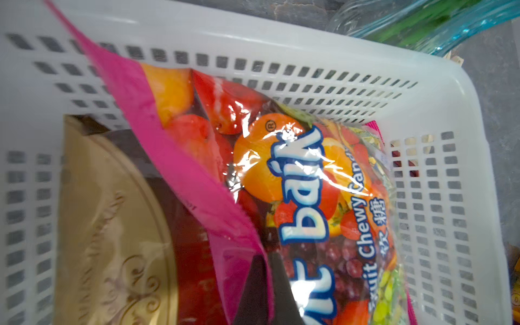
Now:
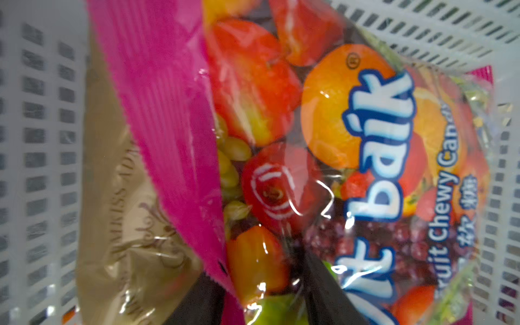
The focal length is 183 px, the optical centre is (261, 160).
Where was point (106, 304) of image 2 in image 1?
out of view
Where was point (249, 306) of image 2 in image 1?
out of view
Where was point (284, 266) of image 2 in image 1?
moved
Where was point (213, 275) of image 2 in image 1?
moved
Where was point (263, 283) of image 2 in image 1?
out of view
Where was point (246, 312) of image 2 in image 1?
out of view
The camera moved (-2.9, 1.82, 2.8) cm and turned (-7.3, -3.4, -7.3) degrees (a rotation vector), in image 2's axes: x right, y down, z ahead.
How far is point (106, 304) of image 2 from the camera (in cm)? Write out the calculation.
Match in image 1: out of view, so can't triangulate
Depth ≈ 8.1 cm
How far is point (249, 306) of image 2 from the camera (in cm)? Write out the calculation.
Match in image 1: out of view, so can't triangulate
Depth ≈ 7.2 cm
